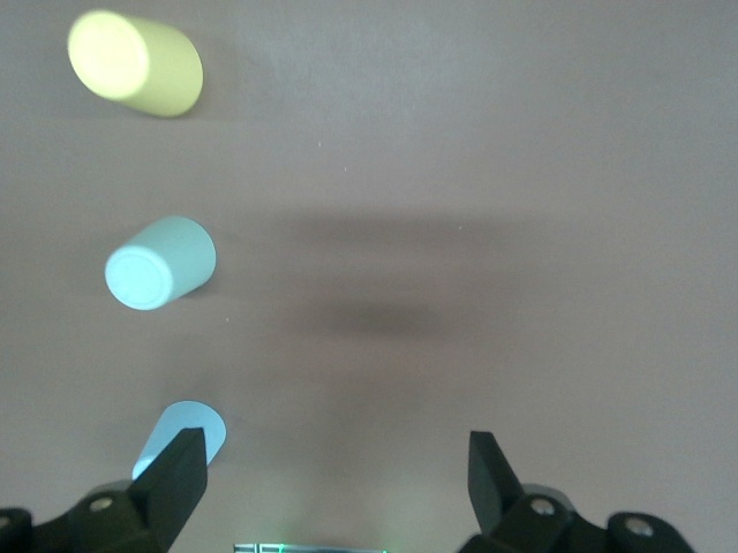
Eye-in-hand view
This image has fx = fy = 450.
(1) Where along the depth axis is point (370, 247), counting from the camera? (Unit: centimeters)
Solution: 44.1 cm
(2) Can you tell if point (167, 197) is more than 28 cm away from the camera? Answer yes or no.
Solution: yes
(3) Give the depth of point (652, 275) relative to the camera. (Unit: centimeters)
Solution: 44.7 cm
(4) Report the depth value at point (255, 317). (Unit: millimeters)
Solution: 466 mm
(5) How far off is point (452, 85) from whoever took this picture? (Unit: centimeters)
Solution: 39.3 cm
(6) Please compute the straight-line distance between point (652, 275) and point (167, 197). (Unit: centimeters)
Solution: 48.6 cm
